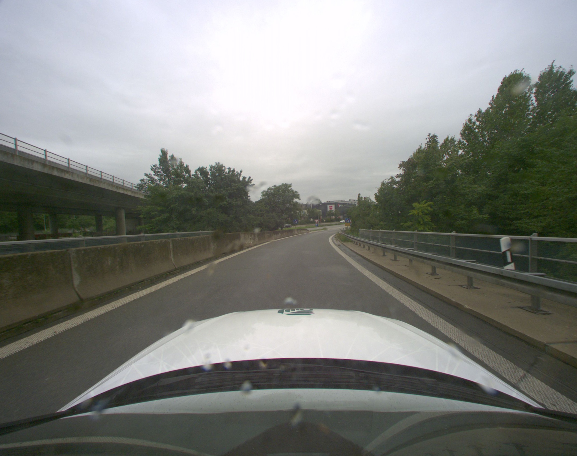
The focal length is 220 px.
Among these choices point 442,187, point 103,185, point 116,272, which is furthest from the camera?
point 103,185

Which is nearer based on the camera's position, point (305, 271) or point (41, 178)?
point (305, 271)

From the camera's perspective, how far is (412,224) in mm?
14109

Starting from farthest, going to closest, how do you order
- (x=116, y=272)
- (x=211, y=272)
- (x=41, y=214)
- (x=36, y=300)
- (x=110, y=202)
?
(x=41, y=214)
(x=110, y=202)
(x=211, y=272)
(x=116, y=272)
(x=36, y=300)

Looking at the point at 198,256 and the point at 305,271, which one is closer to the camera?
the point at 305,271

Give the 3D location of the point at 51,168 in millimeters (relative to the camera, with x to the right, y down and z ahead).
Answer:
(-18644, -4432, 16673)

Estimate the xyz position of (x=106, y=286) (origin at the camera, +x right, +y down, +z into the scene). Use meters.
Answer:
(-3.93, 1.26, 4.57)

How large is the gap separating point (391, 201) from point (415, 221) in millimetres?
2181

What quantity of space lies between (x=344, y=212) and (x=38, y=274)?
128 ft

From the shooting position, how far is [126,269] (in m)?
5.20

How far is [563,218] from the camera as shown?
882 cm

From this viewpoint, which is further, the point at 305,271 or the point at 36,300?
the point at 305,271

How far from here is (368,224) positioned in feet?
71.6

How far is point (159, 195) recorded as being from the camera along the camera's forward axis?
58.9 ft

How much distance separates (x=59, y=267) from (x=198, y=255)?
15.8 ft

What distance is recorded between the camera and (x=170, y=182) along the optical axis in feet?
65.7

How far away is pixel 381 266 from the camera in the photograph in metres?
8.03

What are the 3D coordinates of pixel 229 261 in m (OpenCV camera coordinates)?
(-2.73, 1.47, 9.38)

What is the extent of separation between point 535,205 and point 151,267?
17312 mm

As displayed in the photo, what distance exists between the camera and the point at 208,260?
9.24 m

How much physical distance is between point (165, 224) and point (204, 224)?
467 centimetres

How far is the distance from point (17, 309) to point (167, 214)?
620 inches

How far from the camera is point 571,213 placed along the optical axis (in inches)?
312
